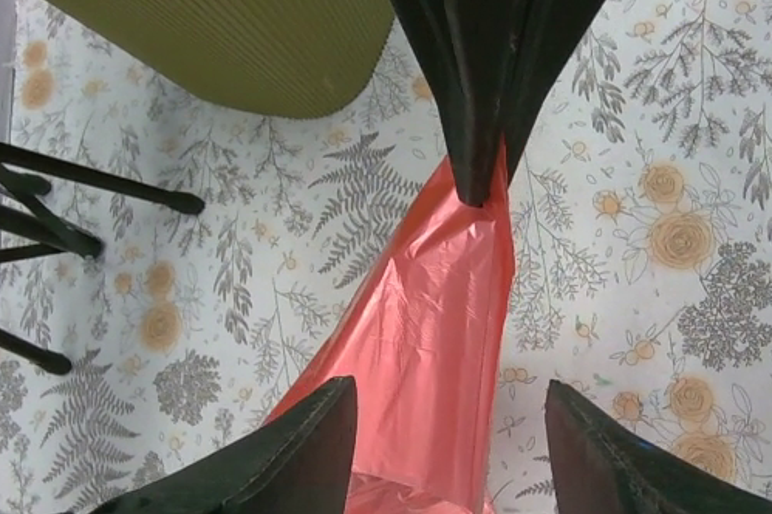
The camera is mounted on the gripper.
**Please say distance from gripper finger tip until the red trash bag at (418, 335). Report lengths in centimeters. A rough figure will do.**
4 centimeters

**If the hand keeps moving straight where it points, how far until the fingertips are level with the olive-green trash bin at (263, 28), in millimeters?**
307 millimeters

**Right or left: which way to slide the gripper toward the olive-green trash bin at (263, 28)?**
Left

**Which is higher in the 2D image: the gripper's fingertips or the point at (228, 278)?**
The point at (228, 278)

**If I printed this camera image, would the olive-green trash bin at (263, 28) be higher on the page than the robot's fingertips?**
Yes

